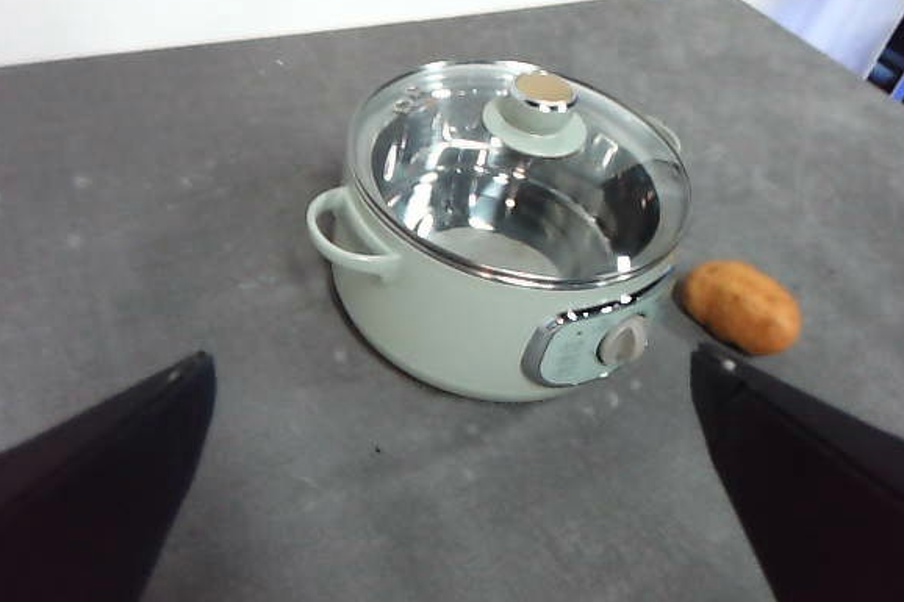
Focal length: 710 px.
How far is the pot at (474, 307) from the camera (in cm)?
45.3
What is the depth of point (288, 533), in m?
0.414
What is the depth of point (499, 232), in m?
0.619
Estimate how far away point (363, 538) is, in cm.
41.9
